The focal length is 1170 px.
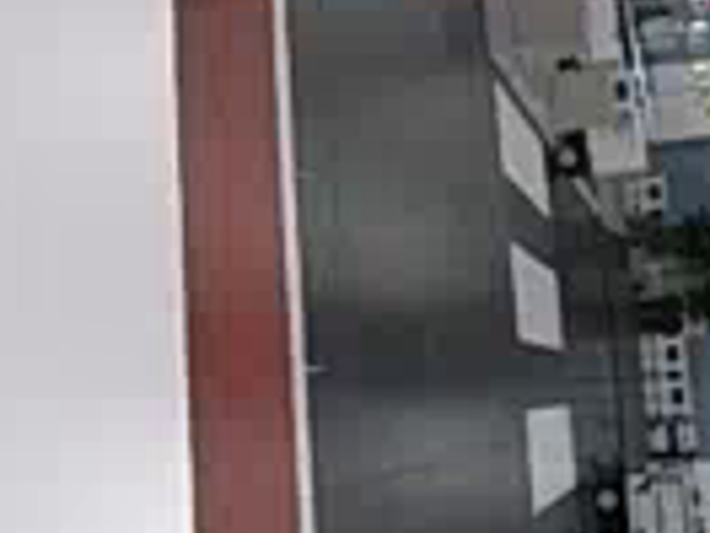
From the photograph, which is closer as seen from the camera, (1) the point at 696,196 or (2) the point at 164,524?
(2) the point at 164,524

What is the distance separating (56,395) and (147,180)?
0.320 feet

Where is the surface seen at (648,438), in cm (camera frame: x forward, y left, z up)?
(1304.2, -312.6, -183.3)

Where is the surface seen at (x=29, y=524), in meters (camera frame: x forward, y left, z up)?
(0.322, 0.090, -0.071)

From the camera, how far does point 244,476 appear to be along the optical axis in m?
2.668

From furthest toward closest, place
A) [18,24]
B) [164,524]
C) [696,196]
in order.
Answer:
[696,196] → [164,524] → [18,24]

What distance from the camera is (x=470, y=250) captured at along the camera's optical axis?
547.4 cm

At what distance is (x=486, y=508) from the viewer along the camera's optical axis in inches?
205.33

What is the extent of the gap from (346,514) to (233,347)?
87.5cm

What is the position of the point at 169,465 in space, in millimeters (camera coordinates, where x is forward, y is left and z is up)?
(407, 65, -68)

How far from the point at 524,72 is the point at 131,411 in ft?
22.979

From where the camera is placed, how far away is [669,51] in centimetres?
1127.1

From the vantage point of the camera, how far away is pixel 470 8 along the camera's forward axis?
6202mm

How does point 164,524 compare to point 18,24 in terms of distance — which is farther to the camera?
point 164,524

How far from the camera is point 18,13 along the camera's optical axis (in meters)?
0.336

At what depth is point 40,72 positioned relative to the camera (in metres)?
0.345

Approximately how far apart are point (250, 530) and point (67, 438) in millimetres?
2409

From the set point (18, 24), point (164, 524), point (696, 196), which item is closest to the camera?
point (18, 24)

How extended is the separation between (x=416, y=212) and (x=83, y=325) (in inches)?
163.77

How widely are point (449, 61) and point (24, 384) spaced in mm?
5167

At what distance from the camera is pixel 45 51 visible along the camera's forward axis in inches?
13.71

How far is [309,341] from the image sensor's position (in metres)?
3.165
